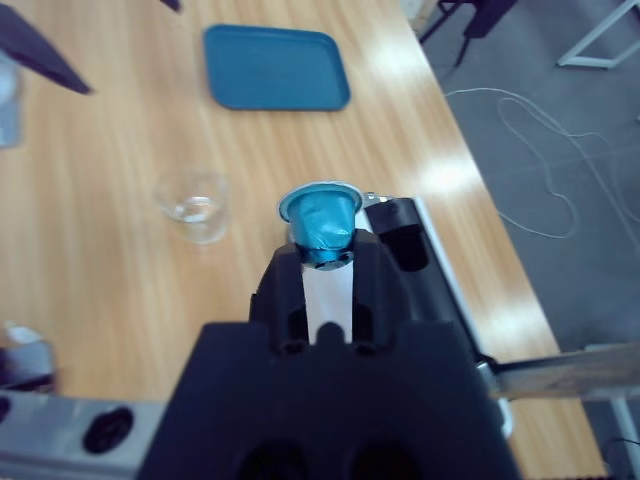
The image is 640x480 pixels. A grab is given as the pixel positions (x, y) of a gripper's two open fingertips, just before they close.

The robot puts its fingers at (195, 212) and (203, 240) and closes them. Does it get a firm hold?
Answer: Yes

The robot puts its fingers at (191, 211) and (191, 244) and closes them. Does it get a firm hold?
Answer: Yes

